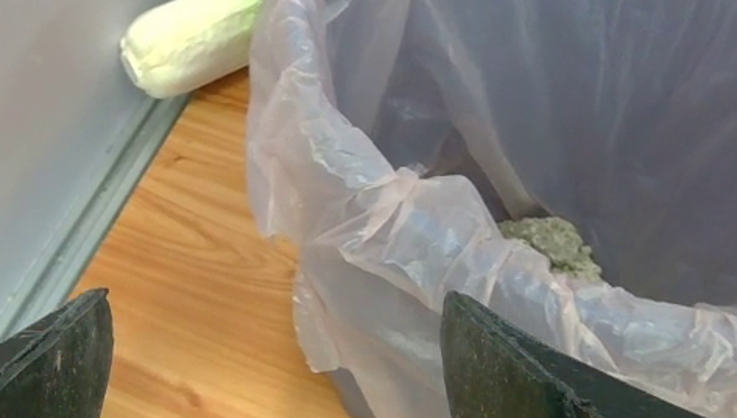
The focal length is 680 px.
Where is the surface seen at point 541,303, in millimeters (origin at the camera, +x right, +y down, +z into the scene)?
(45, 25, 183)

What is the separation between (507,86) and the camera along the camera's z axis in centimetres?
40.1

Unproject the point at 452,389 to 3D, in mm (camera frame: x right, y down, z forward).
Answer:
(17, 37, 142)

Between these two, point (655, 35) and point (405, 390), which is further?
point (655, 35)

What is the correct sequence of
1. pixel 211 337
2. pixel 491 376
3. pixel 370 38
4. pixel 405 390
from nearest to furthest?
pixel 491 376, pixel 405 390, pixel 370 38, pixel 211 337

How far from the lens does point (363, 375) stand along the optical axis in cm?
22.9

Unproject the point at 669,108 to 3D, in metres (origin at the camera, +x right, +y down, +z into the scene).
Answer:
(0.157, -0.053, 0.378)

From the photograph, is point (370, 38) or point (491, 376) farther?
point (370, 38)

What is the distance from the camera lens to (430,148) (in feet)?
1.414

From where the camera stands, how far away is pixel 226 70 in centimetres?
55.3

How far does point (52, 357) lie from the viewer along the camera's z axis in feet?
0.335

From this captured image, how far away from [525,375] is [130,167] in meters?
0.499

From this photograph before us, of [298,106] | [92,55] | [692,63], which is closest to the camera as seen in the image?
[298,106]

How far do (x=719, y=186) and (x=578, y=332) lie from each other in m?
0.221

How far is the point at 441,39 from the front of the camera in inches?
13.93

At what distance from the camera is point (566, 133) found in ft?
1.384

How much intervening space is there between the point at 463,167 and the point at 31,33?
29.1 cm

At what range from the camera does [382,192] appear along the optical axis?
0.637 feet

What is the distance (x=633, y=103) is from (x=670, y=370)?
23.9 centimetres

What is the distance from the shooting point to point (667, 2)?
0.351 metres

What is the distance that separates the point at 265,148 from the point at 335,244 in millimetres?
38

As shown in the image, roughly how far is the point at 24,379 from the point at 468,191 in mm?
145

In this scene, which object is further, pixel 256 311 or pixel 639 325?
pixel 256 311
